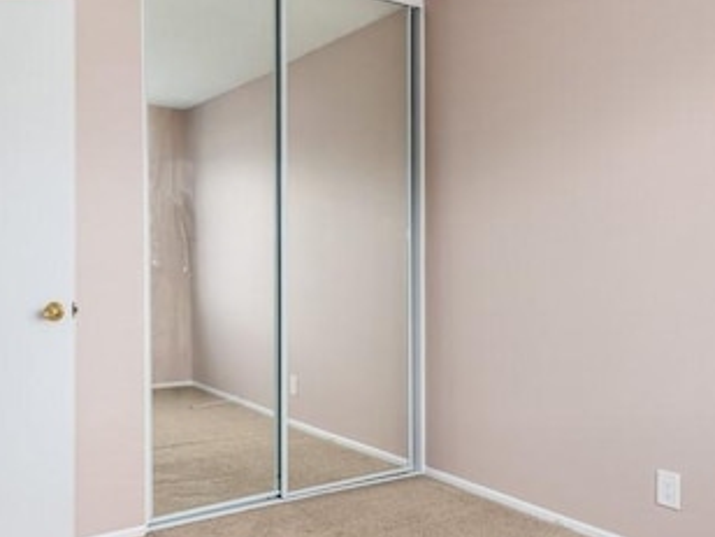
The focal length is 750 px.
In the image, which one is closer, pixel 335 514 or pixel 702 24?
pixel 702 24

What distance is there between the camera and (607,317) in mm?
3070

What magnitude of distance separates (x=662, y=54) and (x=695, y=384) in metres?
1.20

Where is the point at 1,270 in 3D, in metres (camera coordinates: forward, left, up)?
(2.65, 1.30, -0.01)

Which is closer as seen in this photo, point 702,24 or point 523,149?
point 702,24

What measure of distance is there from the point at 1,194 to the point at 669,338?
2502 millimetres

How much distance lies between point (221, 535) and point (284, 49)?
2.15m

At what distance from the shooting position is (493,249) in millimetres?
3552

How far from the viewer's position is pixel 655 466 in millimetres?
2911

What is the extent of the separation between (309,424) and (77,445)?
1.22m

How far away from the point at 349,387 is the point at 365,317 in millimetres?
362

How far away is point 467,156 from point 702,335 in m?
1.37

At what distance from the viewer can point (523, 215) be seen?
339 cm

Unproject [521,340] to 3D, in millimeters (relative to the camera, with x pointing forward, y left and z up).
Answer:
(3430, -724, -320)

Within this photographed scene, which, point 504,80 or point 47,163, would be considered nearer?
point 47,163

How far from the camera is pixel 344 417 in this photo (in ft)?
12.6

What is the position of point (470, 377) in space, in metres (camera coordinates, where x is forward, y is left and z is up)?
(3.70, -0.54, -0.53)

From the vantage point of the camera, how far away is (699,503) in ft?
9.10

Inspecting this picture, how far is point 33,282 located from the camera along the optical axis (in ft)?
8.75

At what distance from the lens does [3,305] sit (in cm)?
265

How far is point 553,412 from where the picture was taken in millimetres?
3290
